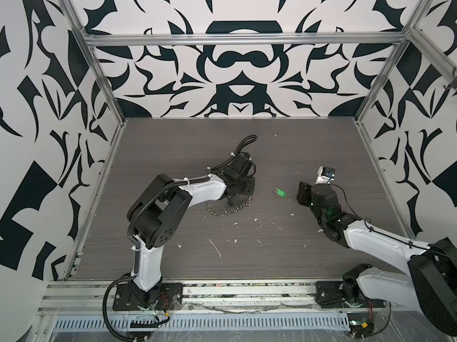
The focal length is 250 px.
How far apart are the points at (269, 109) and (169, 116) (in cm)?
51.0
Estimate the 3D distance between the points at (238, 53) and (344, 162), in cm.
66.7
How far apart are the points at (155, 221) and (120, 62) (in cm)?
79.4
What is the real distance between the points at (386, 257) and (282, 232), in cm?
39.3
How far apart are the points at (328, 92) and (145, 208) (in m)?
1.03
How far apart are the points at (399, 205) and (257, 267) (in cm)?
64.7
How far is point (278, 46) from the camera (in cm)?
101.3
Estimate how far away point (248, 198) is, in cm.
96.1
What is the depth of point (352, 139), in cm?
123.0
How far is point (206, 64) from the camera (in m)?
1.07
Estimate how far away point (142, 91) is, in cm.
116.0
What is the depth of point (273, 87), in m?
1.16
